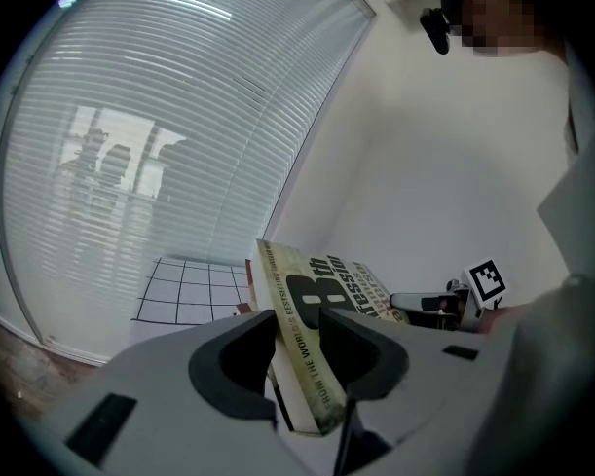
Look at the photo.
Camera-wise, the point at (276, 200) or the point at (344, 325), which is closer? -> the point at (344, 325)
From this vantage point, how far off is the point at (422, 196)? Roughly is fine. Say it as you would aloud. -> thirty-nine centimetres
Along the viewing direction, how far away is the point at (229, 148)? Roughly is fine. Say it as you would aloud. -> thirty-four centimetres
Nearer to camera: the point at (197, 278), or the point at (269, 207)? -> the point at (197, 278)
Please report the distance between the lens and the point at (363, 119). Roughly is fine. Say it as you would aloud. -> fifty centimetres
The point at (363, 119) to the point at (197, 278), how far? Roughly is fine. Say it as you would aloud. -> eighty-two centimetres
